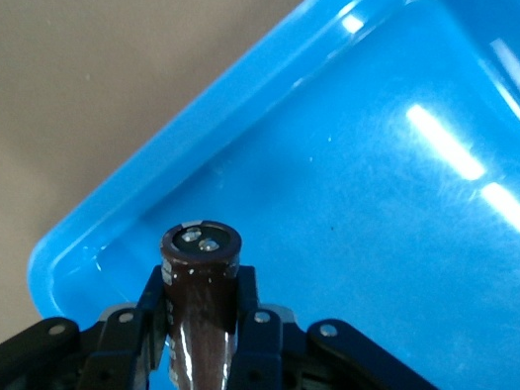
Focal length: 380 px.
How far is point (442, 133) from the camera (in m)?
0.163
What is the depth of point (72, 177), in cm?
20.8
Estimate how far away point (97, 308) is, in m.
0.208
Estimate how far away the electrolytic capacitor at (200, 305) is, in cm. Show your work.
Real size ≈ 2.4 cm
Edge pixels: (168, 305), (237, 305)
Apparent size = 237 - 168 = 69 px
Depth = focal length · real size / apparent size = 380 · 2.4 / 69 = 13.2 cm
